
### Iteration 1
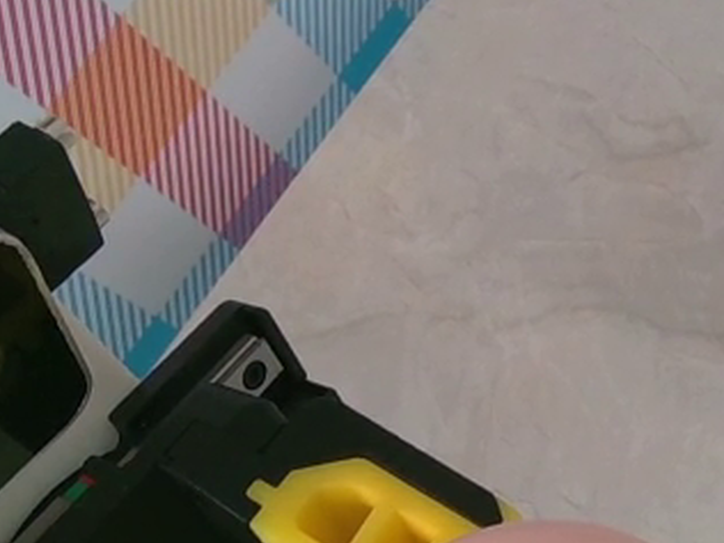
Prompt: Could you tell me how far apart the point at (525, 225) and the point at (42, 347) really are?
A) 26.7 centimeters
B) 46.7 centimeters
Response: B

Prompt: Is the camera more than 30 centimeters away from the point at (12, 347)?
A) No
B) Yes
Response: A

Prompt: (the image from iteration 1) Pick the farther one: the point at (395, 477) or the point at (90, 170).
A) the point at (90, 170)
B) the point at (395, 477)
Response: A


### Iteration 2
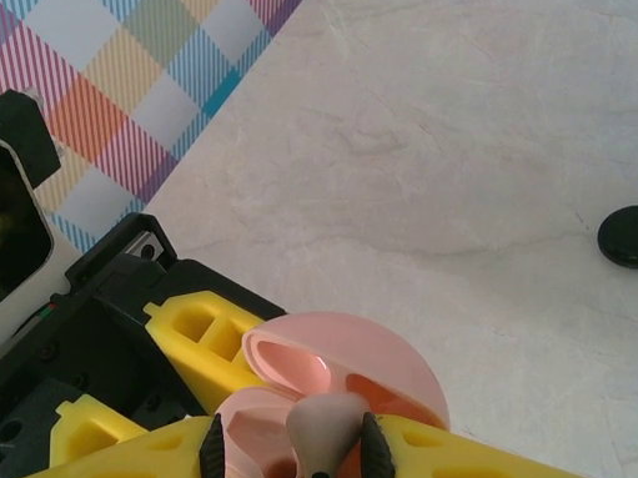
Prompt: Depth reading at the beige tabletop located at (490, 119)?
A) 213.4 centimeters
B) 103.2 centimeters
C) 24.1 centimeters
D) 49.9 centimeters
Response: D

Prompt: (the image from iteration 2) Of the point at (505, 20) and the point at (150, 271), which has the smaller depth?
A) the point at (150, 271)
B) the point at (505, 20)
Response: A

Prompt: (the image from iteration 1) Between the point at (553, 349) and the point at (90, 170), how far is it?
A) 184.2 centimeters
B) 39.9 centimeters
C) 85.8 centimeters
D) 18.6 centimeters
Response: B


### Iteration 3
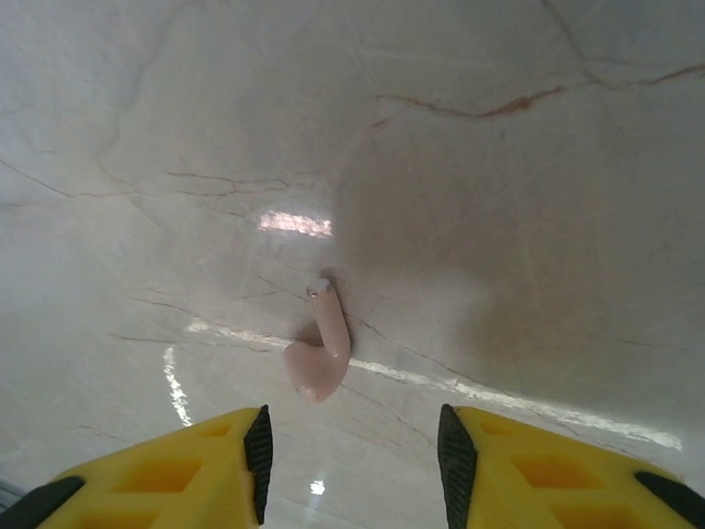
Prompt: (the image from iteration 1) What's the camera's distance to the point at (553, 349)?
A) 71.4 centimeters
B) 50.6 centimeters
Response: B

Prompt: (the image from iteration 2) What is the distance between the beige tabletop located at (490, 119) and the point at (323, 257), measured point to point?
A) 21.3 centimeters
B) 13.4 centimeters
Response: A

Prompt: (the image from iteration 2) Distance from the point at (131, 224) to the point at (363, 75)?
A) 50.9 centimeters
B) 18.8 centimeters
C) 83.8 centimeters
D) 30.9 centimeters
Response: A

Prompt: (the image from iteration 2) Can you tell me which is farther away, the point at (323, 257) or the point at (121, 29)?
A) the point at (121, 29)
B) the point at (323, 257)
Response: A

